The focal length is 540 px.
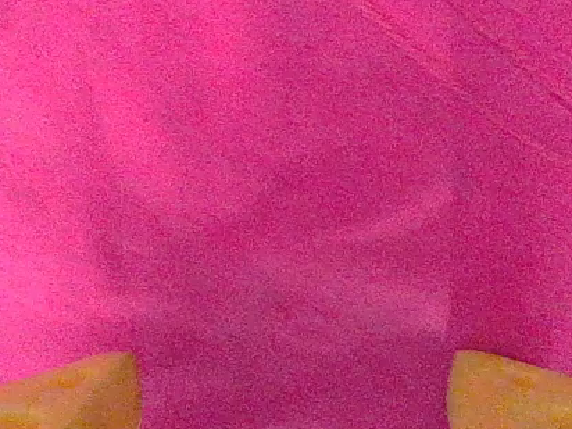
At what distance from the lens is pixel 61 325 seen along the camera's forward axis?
0.347 ft

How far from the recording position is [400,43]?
0.081 m

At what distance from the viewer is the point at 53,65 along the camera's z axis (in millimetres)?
89

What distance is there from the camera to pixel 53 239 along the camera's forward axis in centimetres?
10.0

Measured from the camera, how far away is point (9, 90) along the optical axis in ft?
0.301

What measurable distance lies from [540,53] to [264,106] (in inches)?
1.68

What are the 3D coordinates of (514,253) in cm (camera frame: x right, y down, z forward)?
(3.7, 0.6, 8.9)

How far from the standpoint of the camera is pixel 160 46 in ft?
0.281

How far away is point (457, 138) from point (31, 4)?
0.237 feet

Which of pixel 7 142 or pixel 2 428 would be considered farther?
pixel 7 142

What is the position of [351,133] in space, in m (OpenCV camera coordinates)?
(0.011, -0.013, 0.086)

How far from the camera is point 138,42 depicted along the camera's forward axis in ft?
0.282

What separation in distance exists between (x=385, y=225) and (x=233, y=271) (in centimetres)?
2.8

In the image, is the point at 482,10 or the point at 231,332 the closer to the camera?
the point at 482,10

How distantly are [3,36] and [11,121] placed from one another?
14mm

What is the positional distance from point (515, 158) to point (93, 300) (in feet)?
0.257

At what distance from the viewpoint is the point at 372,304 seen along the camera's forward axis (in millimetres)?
95

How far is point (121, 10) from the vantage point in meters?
0.085

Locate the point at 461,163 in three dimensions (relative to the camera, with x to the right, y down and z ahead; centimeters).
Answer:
(2.8, -0.8, 8.5)

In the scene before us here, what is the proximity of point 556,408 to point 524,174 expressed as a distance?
34 mm
